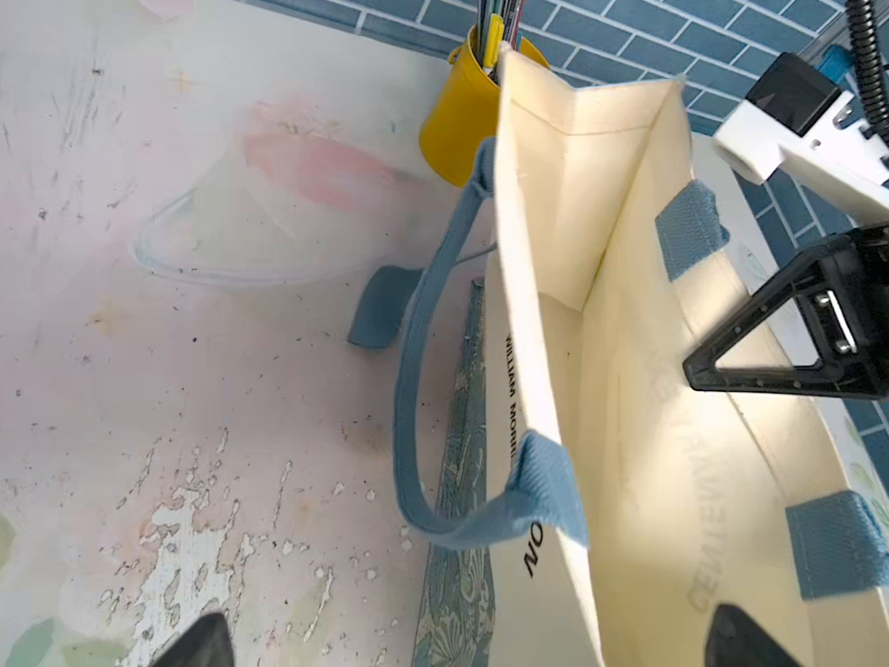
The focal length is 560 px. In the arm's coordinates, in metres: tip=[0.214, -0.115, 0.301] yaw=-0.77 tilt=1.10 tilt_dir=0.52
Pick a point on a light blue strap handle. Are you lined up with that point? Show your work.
Light blue strap handle: pixel (540, 496)
Spot straight below the gripper: (215, 657)
Gap right in the image ~ 0.044 m
Gap up in the image ~ 0.032 m
Image right, in the arm's axes = (cos(yaw), sin(yaw)) = (cos(-0.77), sin(-0.77)) = (0.718, -0.696)
Image up, in the arm's axes = (-sin(yaw), cos(yaw)) = (0.696, 0.718)
Move = gap right * image right + gap up * image up = 0.044 * (0.718, -0.696) + 0.032 * (0.696, 0.718) = (0.054, -0.008) m
Goal = tip + move = (0.214, -0.115) + (0.054, -0.008) = (0.268, -0.123) m
Length of the move = sqrt(0.054**2 + (-0.008)**2) = 0.055 m
Lined up (within 0.02 m)? 0.055 >= 0.02, so no
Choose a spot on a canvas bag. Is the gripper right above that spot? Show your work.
Canvas bag: pixel (647, 478)
Spot straight below the gripper: (215, 657)
Gap right in the image ~ 0.185 m
Gap up in the image ~ 0.076 m
Image right, in the arm's axes = (cos(yaw), sin(yaw)) = (cos(-0.77), sin(-0.77)) = (0.718, -0.696)
Image up, in the arm's axes = (-sin(yaw), cos(yaw)) = (0.696, 0.718)
Move = gap right * image right + gap up * image up = 0.185 * (0.718, -0.696) + 0.076 * (0.696, 0.718) = (0.186, -0.074) m
Goal = tip + move = (0.214, -0.115) + (0.186, -0.074) = (0.400, -0.189) m
Length of the move = sqrt(0.186**2 + (-0.074)**2) = 0.200 m
Lined up (within 0.02 m)? 0.200 >= 0.02, so no
